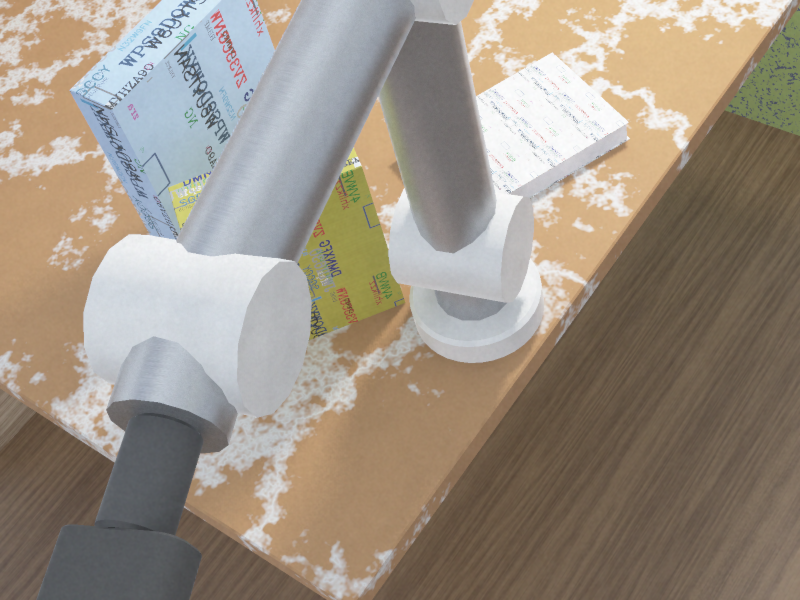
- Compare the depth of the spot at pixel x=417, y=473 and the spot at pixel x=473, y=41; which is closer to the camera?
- The spot at pixel x=417, y=473, I think.
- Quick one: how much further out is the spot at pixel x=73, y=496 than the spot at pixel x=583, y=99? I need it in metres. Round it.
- 0.6 meters behind.
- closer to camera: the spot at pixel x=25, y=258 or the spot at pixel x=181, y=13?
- The spot at pixel x=181, y=13 is nearer.
